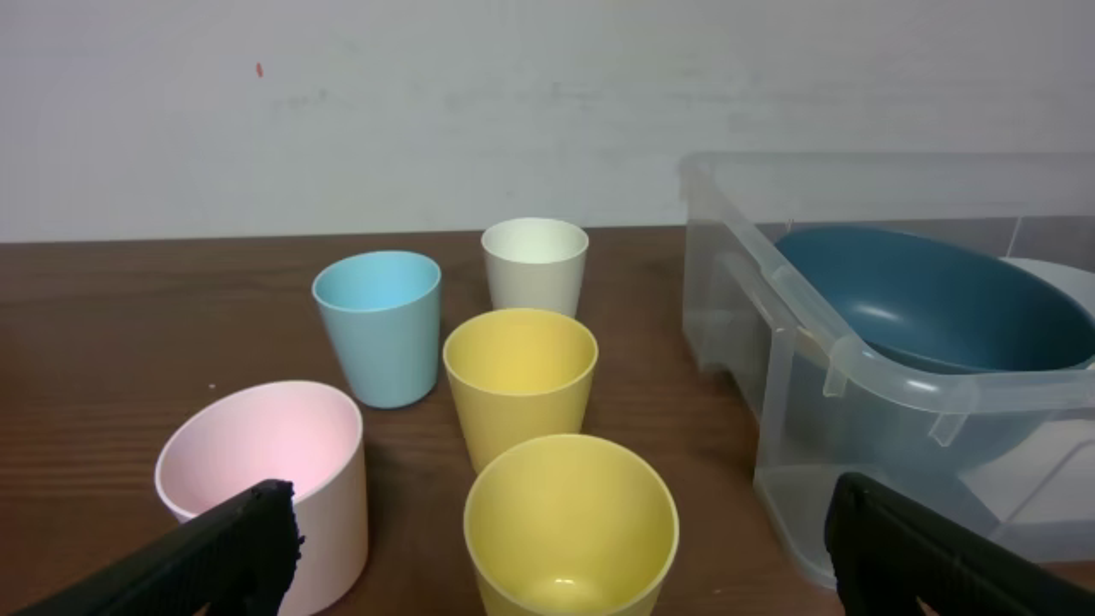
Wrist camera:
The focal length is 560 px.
Query: If you subtract the horizontal image position of the yellow cup at 519,353 from that of the pink cup at 279,430, measured from the left edge, is the result positive?
Result: No.
Query: If a person has spotted the pink cup at 279,430, is looking leftward in the picture the right advice for finding the yellow cup at 519,353?
Result: No.
